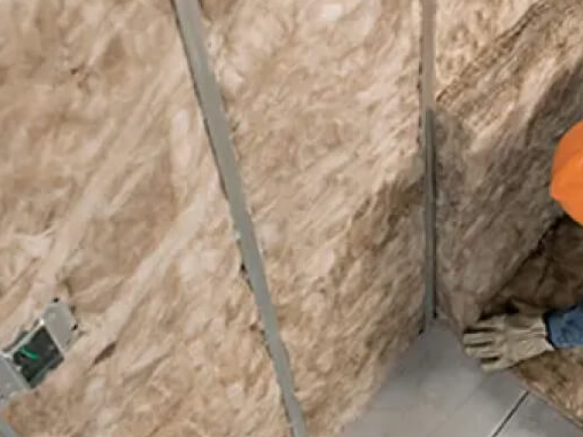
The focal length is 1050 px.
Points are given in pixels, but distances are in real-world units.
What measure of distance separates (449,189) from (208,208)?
3.09 feet

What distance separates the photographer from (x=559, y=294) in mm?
3312

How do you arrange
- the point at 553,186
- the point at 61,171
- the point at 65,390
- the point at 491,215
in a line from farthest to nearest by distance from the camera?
the point at 491,215
the point at 553,186
the point at 65,390
the point at 61,171

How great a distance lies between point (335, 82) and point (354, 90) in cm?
8

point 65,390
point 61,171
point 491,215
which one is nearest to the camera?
point 61,171

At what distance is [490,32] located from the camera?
263 cm

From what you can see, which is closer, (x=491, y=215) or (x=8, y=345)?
(x=8, y=345)

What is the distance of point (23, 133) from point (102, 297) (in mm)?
459

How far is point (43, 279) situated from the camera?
1.71 metres

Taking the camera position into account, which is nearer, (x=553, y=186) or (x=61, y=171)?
(x=61, y=171)

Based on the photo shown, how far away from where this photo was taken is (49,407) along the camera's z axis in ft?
6.36

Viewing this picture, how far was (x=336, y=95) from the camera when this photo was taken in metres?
2.12

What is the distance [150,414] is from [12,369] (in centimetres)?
53

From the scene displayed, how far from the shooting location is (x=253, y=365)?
2.52 metres

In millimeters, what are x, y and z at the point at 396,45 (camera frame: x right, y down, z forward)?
(223, -366, 2203)

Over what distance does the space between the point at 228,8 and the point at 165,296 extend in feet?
1.99

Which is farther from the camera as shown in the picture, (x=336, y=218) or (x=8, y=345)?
(x=336, y=218)

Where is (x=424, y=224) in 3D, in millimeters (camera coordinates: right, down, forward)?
(365, 15, 2872)

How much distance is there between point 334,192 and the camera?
92.5 inches

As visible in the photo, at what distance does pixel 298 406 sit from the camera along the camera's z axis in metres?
2.88

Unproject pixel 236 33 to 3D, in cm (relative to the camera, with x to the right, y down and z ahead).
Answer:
(-9, -31, 174)

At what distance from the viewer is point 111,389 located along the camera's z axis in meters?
2.06

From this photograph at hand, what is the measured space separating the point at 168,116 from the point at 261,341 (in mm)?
898
